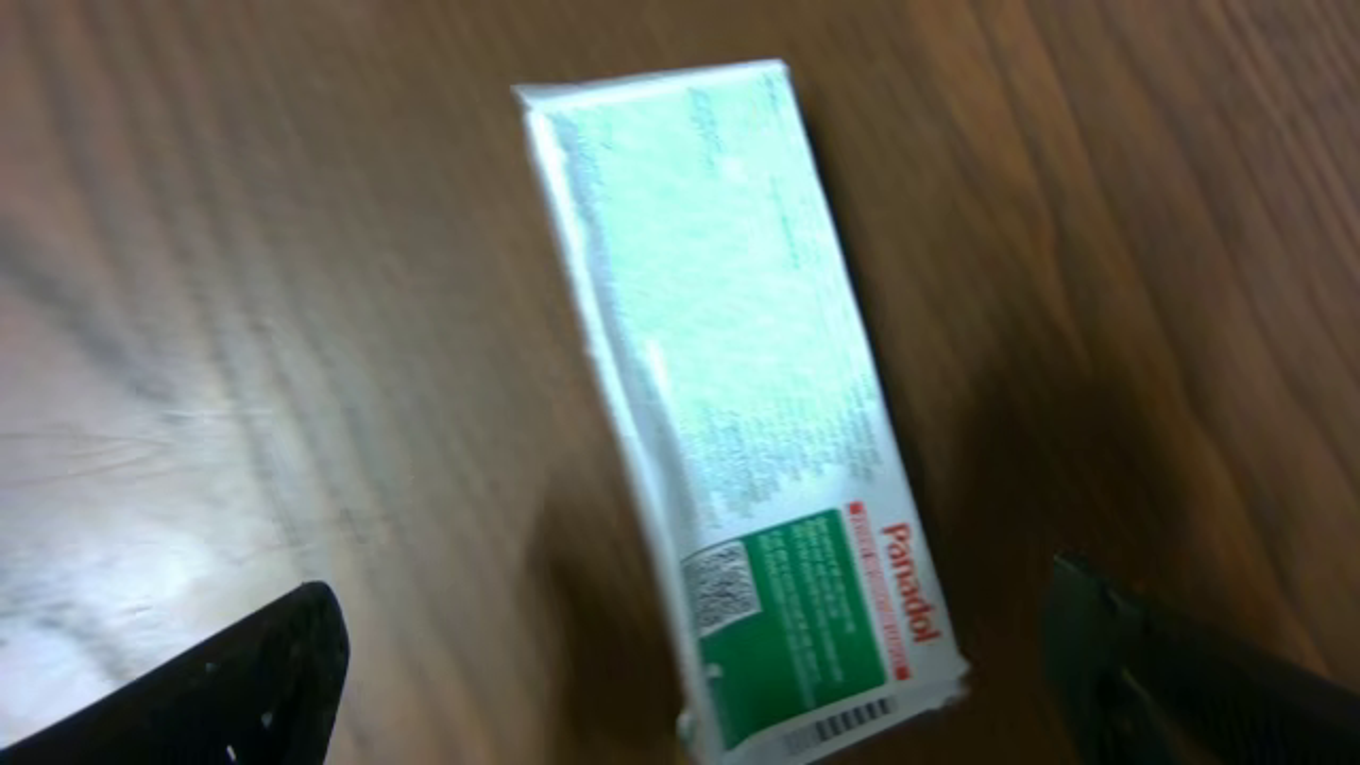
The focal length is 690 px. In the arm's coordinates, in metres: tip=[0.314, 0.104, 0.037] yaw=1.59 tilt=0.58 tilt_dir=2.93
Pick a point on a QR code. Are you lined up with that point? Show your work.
QR code: at (725, 596)
Where the gripper would land: (638, 578)
Gap right in the picture ~ 0.012 m
Gap up in the picture ~ 0.002 m
Picture right, in the arm's axes = (cos(yaw), sin(yaw)) = (cos(1.59), sin(1.59)) = (-0.019, 1.000)
Picture up, in the arm's axes = (-sin(yaw), cos(yaw)) = (-1.000, -0.019)
Move = gap right * picture right + gap up * picture up = 0.012 * (-0.019, 1.000) + 0.002 * (-1.000, -0.019) = (-0.002, 0.012) m
Goal = tip + move = (0.314, 0.104) + (-0.002, 0.012) = (0.312, 0.116) m
Length of the move = sqrt((-0.002)**2 + 0.012**2) = 0.012 m
Lined up (within 0.02 m)? 0.012 < 0.02, so yes
